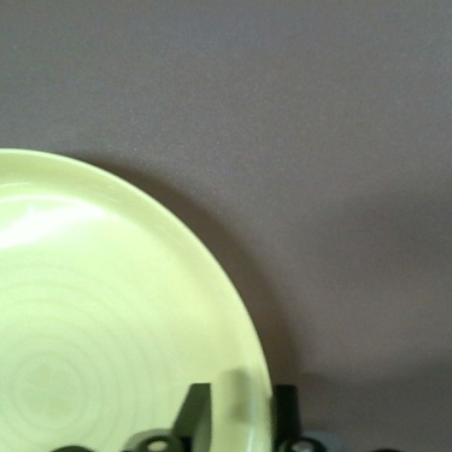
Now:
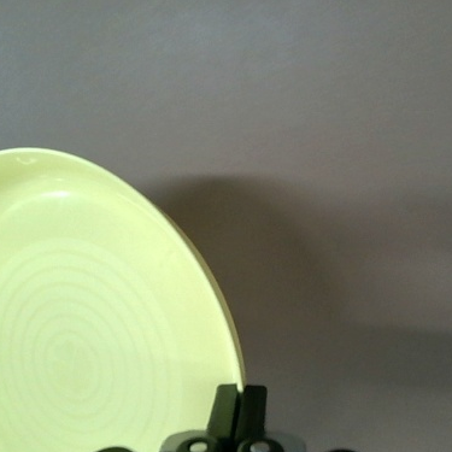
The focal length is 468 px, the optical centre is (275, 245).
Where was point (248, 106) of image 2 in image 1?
out of view
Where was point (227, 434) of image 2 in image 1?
on the gripper
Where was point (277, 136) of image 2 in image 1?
out of view
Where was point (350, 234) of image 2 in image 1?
out of view
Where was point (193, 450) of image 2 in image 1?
on the gripper
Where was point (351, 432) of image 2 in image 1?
out of view
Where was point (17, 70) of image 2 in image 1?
out of view
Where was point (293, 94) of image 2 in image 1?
out of view
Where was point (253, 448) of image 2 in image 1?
on the gripper
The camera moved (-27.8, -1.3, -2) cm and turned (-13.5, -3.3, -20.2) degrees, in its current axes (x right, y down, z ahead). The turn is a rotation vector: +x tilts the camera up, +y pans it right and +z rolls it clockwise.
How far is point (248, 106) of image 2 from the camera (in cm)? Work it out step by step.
In image 1: out of view, so can't triangulate
Depth ~ 25.0 cm
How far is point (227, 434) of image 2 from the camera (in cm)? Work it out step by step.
In image 1: it moves with the camera, so can't triangulate
Depth ~ 12.7 cm
